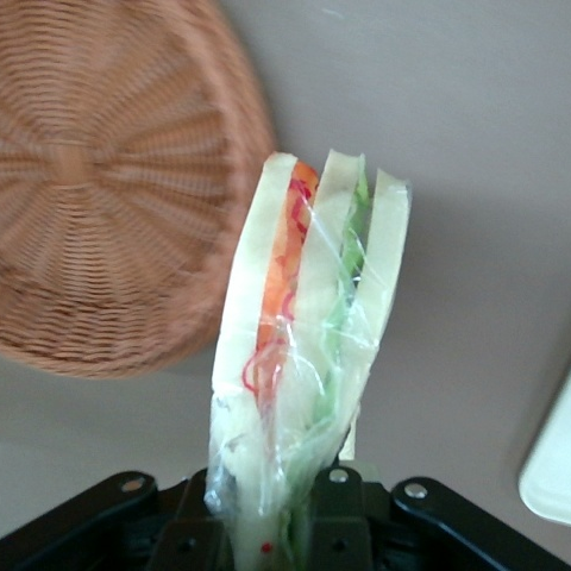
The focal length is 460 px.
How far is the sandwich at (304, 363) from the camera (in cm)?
14.0
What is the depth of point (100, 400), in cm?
40.6
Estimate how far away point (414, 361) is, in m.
0.356
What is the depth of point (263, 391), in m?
0.134
